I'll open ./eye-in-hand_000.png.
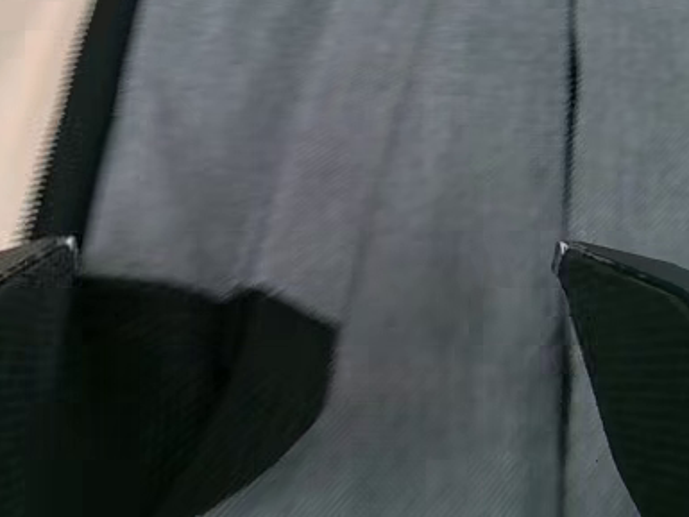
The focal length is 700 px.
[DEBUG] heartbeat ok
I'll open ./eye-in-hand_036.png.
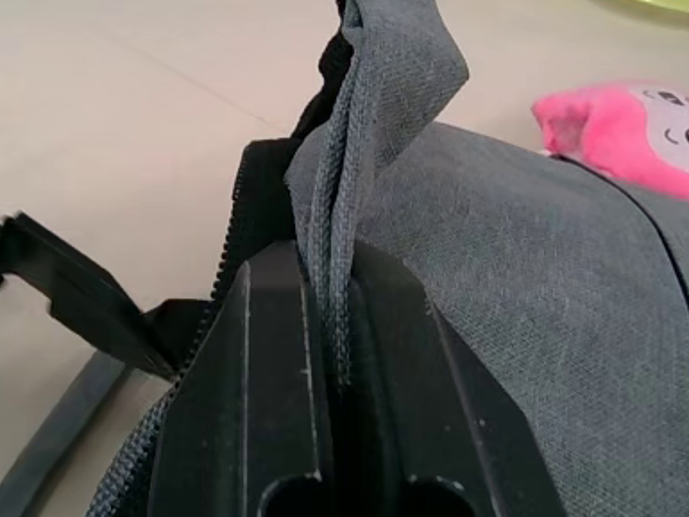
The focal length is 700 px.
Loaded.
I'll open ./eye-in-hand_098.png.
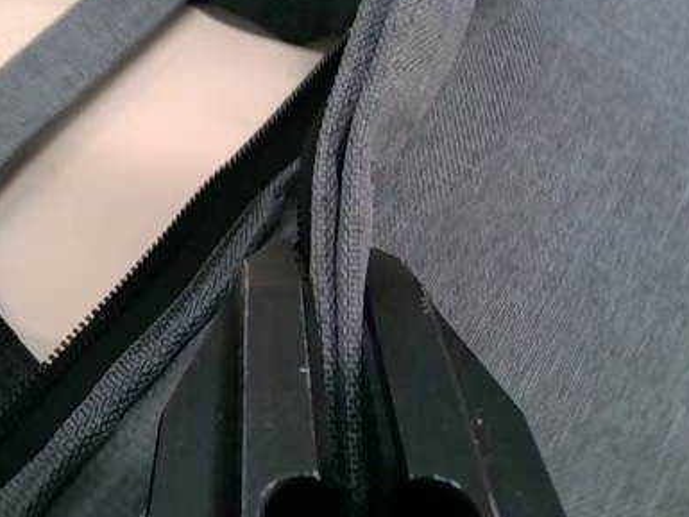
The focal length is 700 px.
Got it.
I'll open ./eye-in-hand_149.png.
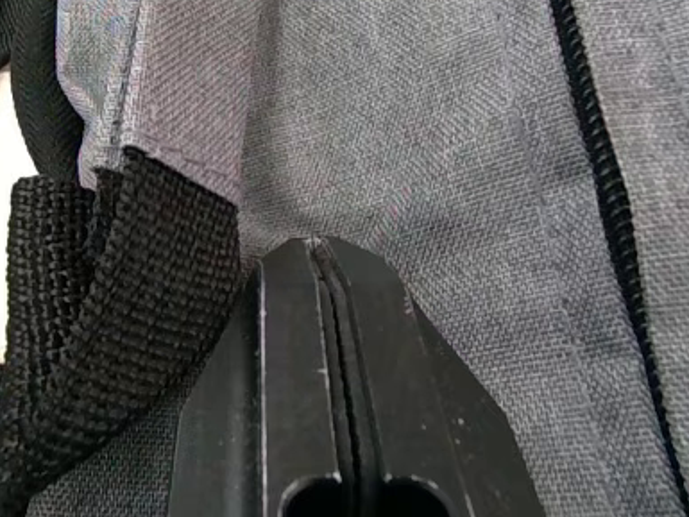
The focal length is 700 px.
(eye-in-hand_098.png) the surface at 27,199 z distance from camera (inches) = 4.8
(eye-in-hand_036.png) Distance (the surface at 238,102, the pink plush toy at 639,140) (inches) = 9.0
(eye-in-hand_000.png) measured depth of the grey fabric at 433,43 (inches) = 5.4
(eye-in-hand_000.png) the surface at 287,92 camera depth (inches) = 5.0
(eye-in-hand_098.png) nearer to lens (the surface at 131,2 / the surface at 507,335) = surface at 507,335
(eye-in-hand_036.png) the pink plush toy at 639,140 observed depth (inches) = 13.1
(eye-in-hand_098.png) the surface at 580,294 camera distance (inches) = 4.4
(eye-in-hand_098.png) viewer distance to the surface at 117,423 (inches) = 4.0
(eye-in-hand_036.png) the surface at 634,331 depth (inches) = 5.0
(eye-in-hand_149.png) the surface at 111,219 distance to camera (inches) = 3.2
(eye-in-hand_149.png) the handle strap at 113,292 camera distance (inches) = 3.0
